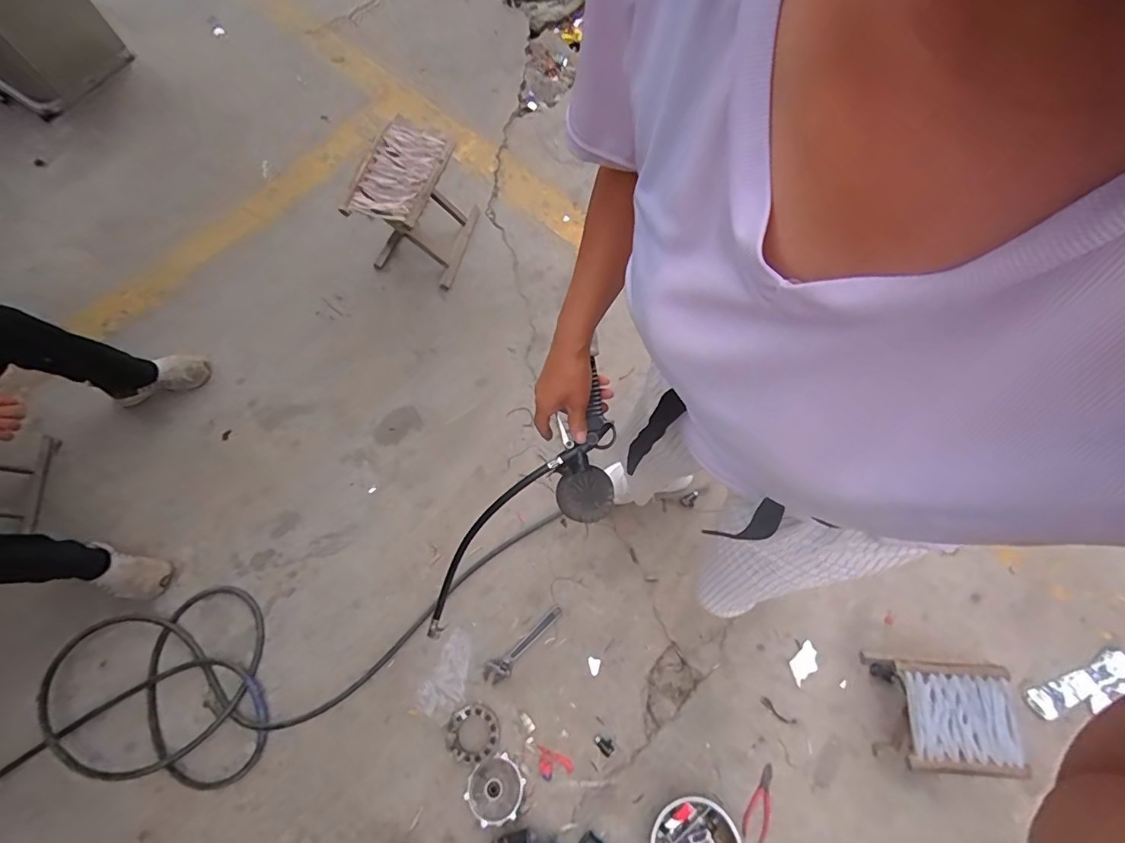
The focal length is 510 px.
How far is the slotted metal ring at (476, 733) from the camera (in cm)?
116.1
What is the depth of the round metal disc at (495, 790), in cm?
112.7
